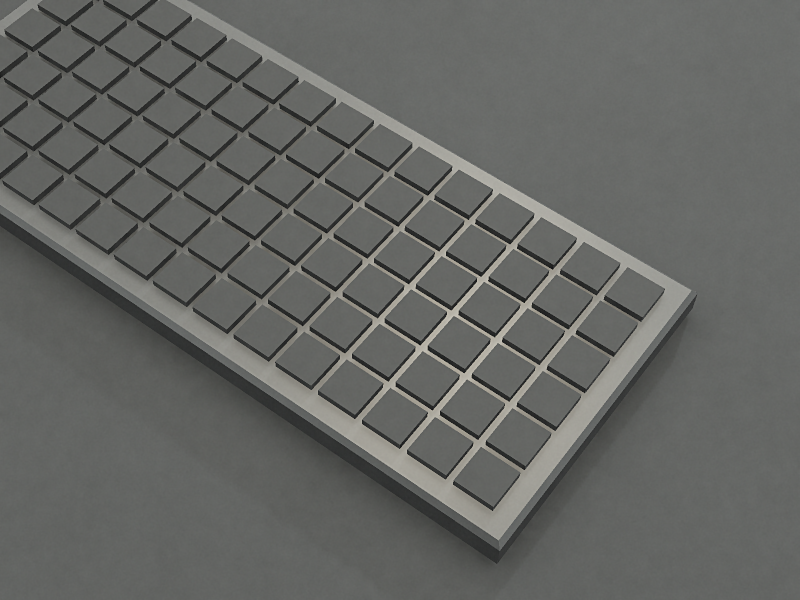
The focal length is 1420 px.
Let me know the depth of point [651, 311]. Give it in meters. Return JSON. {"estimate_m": 0.516}
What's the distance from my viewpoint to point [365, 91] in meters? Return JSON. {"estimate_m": 0.593}
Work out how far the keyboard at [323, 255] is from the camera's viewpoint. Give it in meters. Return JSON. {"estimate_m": 0.522}
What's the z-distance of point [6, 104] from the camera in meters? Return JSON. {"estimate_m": 0.560}
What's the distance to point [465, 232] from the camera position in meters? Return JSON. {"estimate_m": 0.530}
